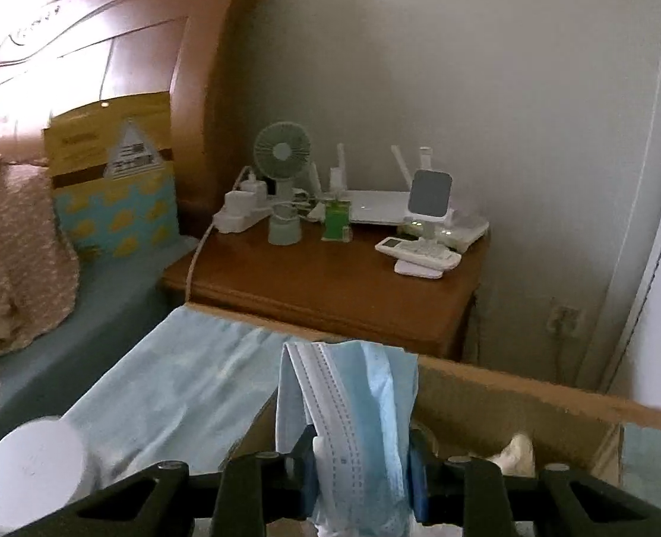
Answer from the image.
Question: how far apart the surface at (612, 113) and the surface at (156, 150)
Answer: Roughly 83.4 centimetres.

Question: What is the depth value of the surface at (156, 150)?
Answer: Roughly 77.9 centimetres.

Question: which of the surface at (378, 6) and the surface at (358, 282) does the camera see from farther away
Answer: The surface at (378, 6).

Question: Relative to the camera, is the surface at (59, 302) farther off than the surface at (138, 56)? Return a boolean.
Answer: False

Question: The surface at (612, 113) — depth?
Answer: Roughly 64.8 centimetres.

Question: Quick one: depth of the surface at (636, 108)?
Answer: Roughly 62.1 centimetres.

